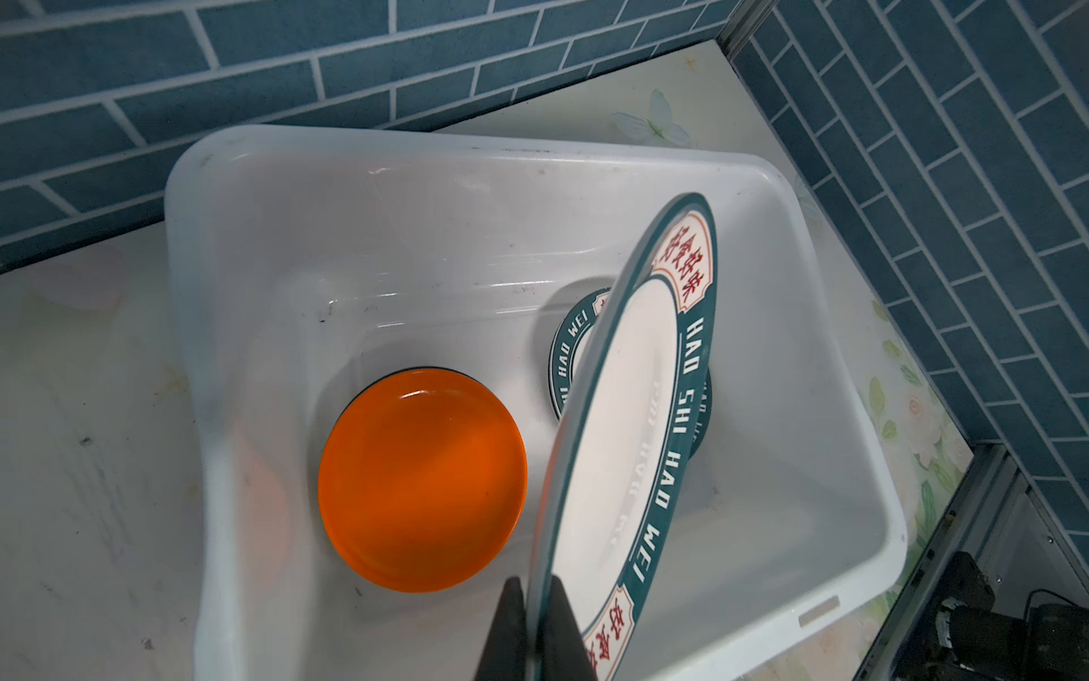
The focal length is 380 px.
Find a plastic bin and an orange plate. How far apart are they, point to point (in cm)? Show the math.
Plastic bin: at (368, 253), depth ≈ 28.6 cm
Orange plate: at (421, 476), depth ≈ 29.5 cm
Offset across the image ≈ 16.2 cm
Depth offset = 29.5 − 28.6 = 0.9 cm
Distance = √(offset across the image² + depth offset²) = √(16.2² + 0.9²) = 16.2 cm
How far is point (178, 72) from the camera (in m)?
0.238
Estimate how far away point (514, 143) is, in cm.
24.2
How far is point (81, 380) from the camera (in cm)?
26.6
